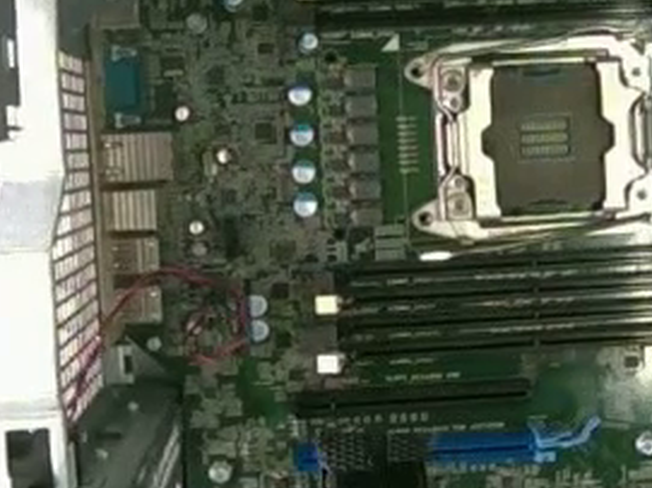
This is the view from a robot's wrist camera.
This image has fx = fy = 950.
Could you estimate how far the open processor socket at [542, 138] is from the camera? No need to be exact. Reply in plain English.
Along the camera's viewing axis, the open processor socket at [542, 138] is 35cm out.

Along the viewing direction, how far away is the surface at [326, 217]? No need to be exact. Reply in plain English.
The surface at [326, 217] lies at roughly 36cm from the camera.

Check: the surface at [561, 284] nearer than 70cm to camera? (yes/no)
Yes

